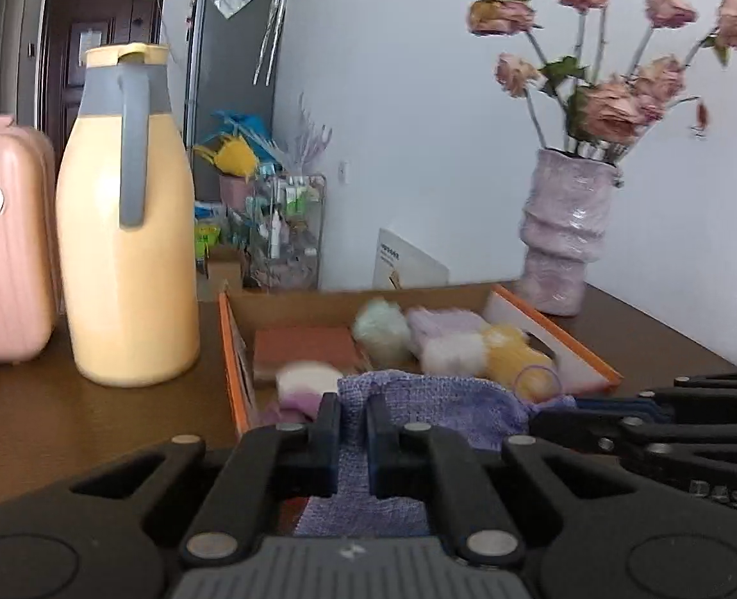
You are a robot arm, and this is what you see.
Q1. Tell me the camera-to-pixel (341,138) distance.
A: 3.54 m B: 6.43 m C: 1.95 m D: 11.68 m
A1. C

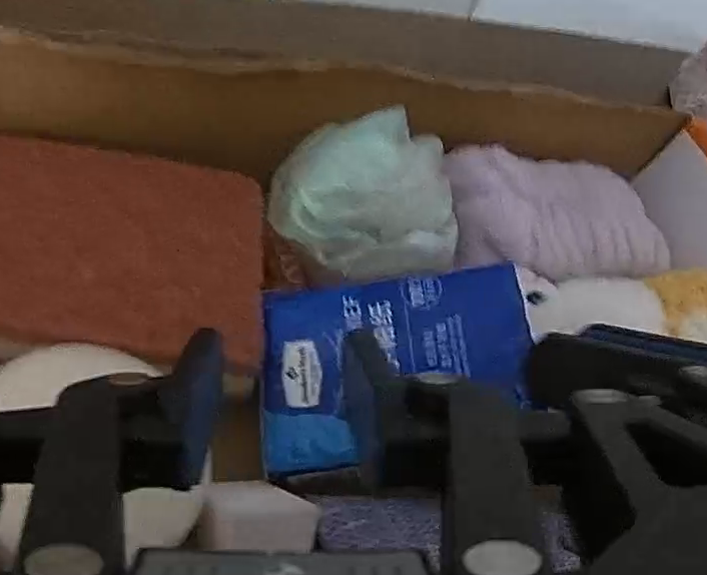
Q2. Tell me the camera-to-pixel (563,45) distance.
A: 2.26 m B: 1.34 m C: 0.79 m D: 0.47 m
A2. D

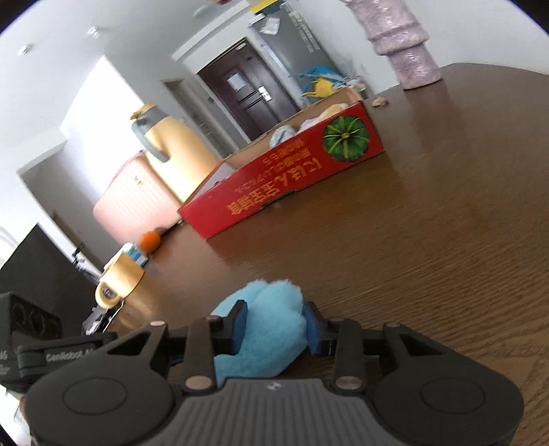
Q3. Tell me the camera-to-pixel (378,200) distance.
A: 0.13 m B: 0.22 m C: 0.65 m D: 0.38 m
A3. B

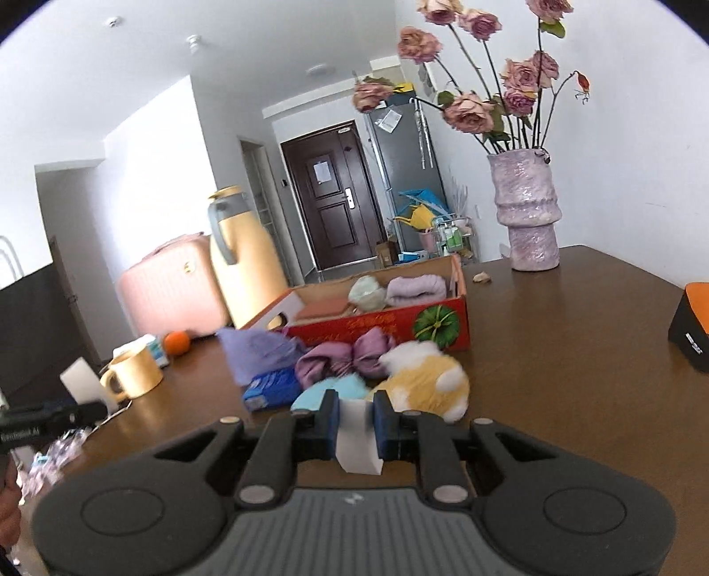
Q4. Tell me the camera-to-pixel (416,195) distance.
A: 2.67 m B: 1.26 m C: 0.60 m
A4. A

